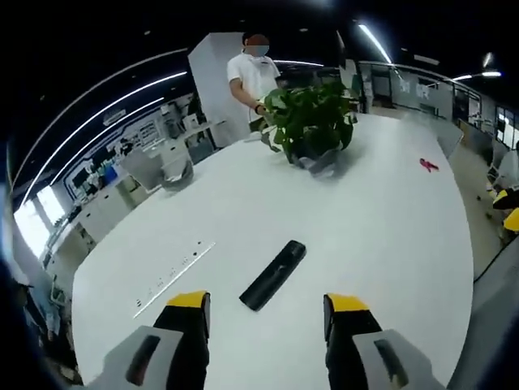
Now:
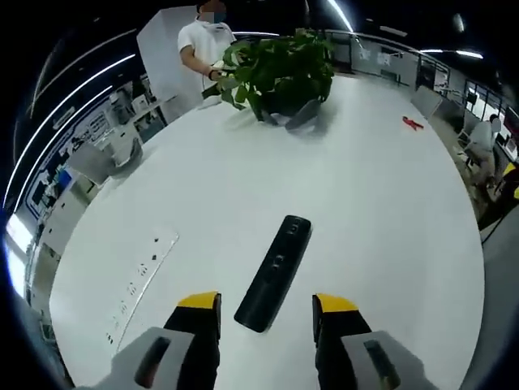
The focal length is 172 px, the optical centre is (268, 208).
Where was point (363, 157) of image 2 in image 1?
[367, 199]
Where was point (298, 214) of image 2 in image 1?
[298, 240]
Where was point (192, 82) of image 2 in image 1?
[241, 110]
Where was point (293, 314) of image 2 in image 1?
[279, 305]
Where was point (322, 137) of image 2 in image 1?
[338, 181]
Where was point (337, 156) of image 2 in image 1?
[345, 198]
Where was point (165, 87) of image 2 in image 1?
[215, 109]
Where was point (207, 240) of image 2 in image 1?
[235, 248]
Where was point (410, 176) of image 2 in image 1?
[407, 217]
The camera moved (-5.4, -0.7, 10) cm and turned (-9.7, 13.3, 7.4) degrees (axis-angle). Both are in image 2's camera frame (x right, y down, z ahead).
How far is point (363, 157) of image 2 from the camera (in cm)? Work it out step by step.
Same point in image 1: (367, 199)
Lens distortion: too large to triangulate
Estimated depth ≈ 30.7 cm
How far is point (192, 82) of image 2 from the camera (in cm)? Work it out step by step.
Same point in image 1: (241, 110)
Lens distortion: too large to triangulate
Estimated depth ≈ 146.1 cm
